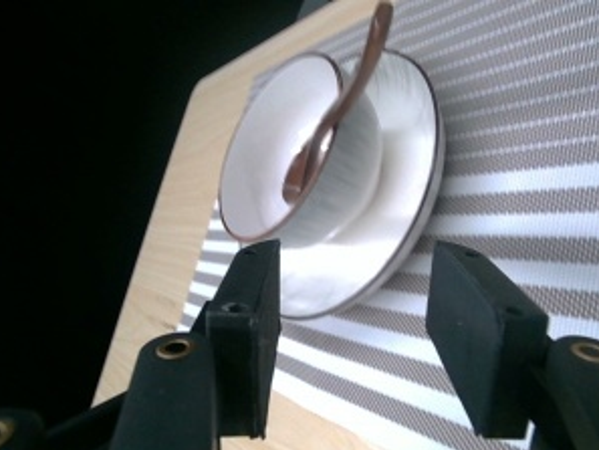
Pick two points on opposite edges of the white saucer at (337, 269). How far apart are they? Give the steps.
Physical span ≈ 14.3 cm
Edges: (312, 317), (431, 87)
Span in the image = sqrt((431 - 312)^2 + (317 - 87)^2) = 259 px
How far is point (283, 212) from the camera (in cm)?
29.5
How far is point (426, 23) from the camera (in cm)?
29.9
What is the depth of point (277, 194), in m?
0.300
